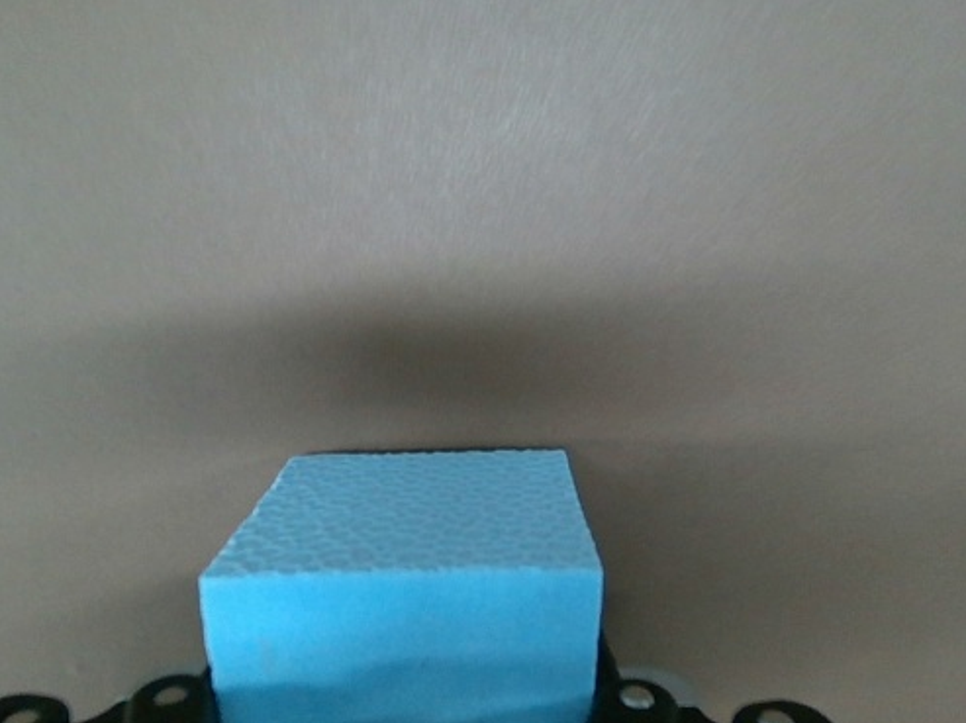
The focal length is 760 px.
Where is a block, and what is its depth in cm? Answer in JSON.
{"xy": [402, 604], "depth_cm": 11.2}
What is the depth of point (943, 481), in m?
0.172
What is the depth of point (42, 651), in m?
0.177
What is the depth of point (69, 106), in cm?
15.9
